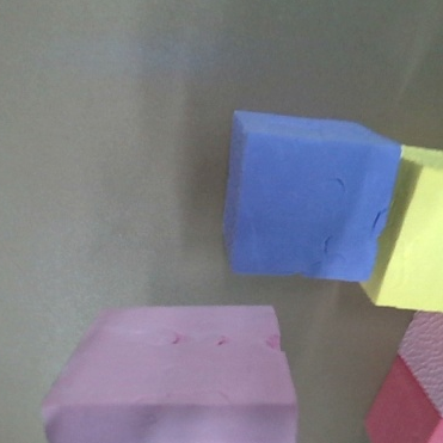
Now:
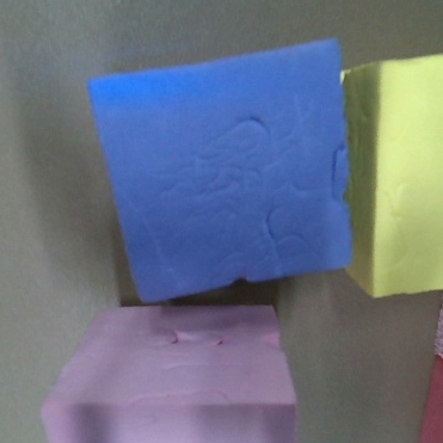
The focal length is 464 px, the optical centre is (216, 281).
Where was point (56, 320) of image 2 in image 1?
[135, 264]
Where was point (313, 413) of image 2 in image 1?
[298, 376]
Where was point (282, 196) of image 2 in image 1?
[340, 229]
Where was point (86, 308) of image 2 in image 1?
[160, 261]
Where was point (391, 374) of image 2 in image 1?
[361, 360]
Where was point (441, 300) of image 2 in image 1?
[412, 316]
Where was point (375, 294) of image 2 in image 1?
[377, 303]
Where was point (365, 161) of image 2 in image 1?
[395, 219]
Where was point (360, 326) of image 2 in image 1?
[350, 320]
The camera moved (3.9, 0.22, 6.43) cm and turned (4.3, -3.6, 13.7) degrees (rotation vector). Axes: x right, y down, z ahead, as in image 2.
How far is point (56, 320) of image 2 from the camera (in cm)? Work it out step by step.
In image 1: (135, 264)
Lens distortion: small
Without the rotation = (135, 264) rotated by (-4.3, 3.6, -13.7) degrees = (167, 315)
Disparity in x = 167 - 56 = 111 px
Pixels from centre = 167 - 216 = -49 px
Depth = (focal length · move right - pixels from centre · move ahead) / disparity = (464 · 3.9 - (-49) · 6.43) / 111 = (1809.6 - (-315.07)) / 111 = 2124.67 / 111 = 19.1 cm
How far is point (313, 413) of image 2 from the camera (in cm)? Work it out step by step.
In image 1: (298, 376)
Lens distortion: small
Without the rotation = (298, 376) rotated by (-4.3, 3.6, -13.7) degrees = (355, 388)
Disparity in x = 355 - 313 = 42 px
Pixels from centre = 355 - 216 = 139 px
Depth = (focal length · move right - pixels from centre · move ahead) / disparity = (464 · 3.9 - 139 · 6.43) / 42 = (1809.6 - 893.77) / 42 = 915.83 / 42 = 21.8 cm
